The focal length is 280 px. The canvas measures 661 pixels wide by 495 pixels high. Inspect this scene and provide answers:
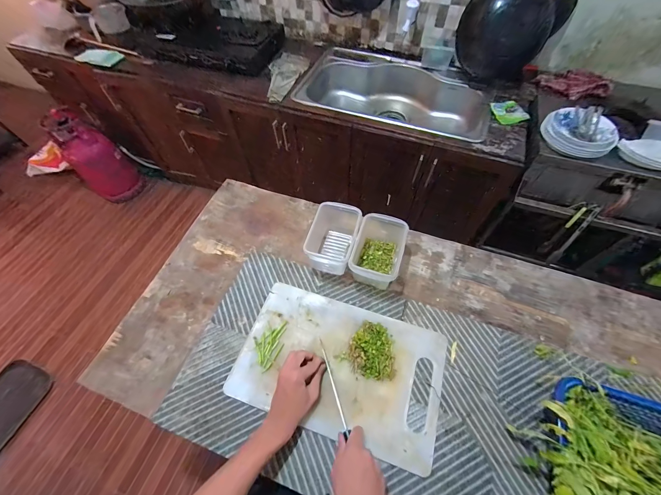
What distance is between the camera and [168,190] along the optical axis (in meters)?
2.051

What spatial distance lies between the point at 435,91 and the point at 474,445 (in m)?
1.443

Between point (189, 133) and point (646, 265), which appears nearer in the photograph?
point (646, 265)

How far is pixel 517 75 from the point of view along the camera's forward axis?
1.178 metres

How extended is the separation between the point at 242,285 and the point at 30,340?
5.581 ft

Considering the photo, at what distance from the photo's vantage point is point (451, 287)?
2.176 feet

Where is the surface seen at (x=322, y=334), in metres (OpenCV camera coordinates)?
(-0.017, 0.186, 0.600)

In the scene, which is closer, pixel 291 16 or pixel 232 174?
pixel 291 16

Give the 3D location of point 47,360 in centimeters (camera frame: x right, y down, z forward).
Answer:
(-148.0, 59.2, 147.4)

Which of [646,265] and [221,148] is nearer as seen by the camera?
[646,265]

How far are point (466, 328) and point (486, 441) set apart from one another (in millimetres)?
201

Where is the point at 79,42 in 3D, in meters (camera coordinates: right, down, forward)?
(-1.413, -1.152, 1.588)

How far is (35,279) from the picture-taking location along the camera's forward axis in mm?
1722

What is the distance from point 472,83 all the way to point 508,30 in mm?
206

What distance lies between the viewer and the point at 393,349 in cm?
58.3

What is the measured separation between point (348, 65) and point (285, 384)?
4.906 ft

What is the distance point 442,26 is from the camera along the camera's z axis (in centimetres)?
126.4

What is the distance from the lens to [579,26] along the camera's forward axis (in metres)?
1.107

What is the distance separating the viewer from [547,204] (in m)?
1.101

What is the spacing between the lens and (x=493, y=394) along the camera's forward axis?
1.762 ft

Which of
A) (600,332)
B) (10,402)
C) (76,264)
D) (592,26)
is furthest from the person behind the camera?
(76,264)

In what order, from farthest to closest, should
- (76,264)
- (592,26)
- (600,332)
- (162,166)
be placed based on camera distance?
1. (162,166)
2. (76,264)
3. (592,26)
4. (600,332)

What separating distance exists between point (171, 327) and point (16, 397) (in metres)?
1.509
